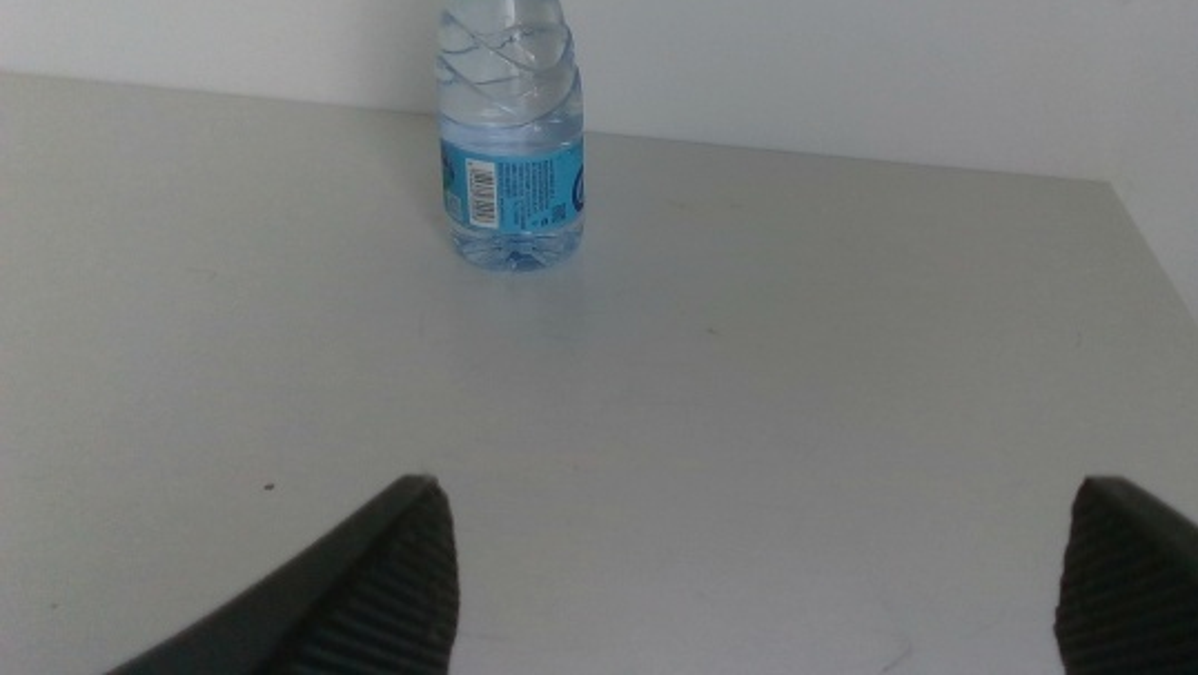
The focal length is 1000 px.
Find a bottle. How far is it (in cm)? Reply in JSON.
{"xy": [506, 72], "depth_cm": 44.9}
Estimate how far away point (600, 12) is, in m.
0.614
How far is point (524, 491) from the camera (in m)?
0.357
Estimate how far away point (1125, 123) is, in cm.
63.0
